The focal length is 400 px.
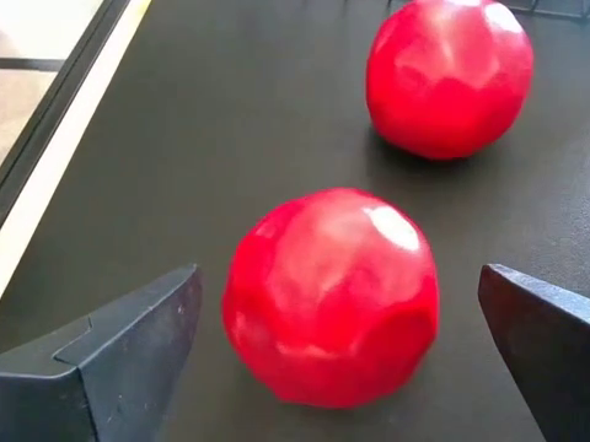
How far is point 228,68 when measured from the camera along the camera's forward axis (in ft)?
0.805

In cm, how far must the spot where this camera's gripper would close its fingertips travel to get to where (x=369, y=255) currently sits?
1.3

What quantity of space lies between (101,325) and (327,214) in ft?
0.197

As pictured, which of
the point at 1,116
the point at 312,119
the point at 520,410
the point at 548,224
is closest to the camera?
the point at 520,410

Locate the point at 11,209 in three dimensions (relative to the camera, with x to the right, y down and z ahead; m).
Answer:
(-0.145, -0.006, 0.210)

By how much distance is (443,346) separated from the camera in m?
0.149

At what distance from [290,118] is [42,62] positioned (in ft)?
6.525

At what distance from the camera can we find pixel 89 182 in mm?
213

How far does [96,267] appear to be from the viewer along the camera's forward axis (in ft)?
0.611

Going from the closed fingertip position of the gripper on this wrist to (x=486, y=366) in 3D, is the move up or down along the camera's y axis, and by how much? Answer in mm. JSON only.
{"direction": "down", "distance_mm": 35}

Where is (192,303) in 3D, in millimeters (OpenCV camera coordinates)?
(-25, 21, 101)

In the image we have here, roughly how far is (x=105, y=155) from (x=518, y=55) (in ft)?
0.669

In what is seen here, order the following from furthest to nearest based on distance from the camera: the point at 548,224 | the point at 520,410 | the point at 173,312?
the point at 548,224 > the point at 520,410 > the point at 173,312

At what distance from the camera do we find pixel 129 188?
207mm

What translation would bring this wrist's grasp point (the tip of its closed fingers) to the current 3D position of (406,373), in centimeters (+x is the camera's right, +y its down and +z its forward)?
(1.5, 2.4, 0.3)

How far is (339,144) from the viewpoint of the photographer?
20.5 cm

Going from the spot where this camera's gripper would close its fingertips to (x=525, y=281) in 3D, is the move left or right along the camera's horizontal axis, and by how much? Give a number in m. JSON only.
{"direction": "right", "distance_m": 0.037}

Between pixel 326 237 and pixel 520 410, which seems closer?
pixel 326 237

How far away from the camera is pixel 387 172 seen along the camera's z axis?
0.633ft

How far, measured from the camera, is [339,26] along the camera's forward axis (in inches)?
10.02

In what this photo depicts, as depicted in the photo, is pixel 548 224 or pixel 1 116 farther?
pixel 1 116

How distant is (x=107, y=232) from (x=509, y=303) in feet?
0.573

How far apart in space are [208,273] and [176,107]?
0.109 meters

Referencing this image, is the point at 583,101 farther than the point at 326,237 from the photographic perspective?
Yes

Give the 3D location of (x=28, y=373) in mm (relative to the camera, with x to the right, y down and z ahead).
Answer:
(-37, 21, 56)

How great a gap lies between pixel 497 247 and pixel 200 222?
0.133 m

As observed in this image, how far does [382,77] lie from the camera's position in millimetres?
164
